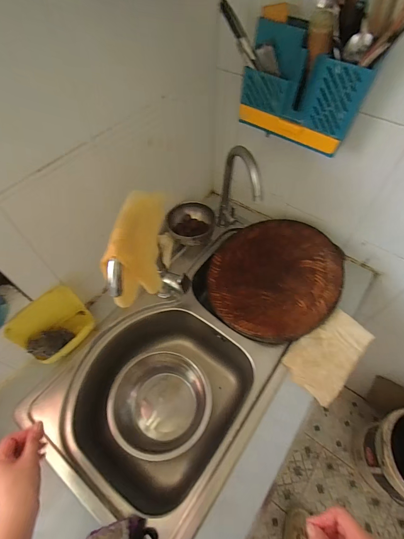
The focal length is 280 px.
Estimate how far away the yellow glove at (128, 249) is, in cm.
48.4
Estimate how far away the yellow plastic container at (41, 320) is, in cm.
63.8
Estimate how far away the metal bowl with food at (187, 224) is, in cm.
82.9
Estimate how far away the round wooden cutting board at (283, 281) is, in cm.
76.1
